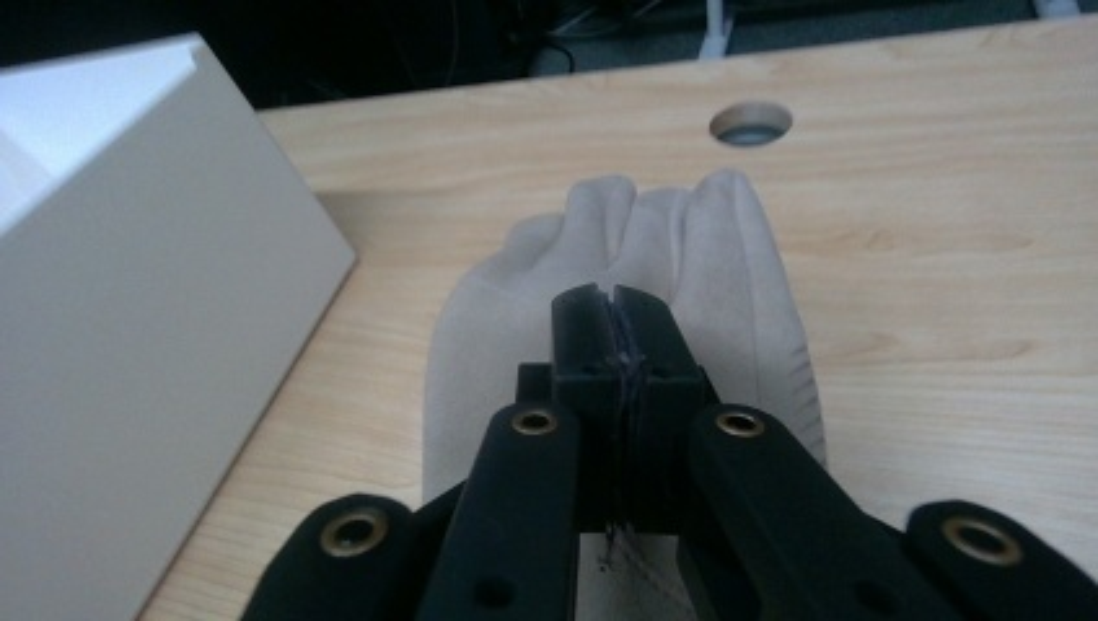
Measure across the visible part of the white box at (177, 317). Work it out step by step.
Actual size ≈ 23.6 cm
Opposite edges: (177, 40), (177, 547)
Apparent size = 547 - 40 = 507 px
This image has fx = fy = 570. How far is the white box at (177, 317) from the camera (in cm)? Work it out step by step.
Distance = focal length × actual size / apparent size = 570 × 23.6 / 507 = 26.5 cm
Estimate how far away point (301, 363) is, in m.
0.32
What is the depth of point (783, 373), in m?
0.17
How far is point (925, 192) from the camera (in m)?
0.28
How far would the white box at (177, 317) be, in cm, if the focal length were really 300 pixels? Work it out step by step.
Distance = focal length × actual size / apparent size = 300 × 23.6 / 507 = 14.0 cm
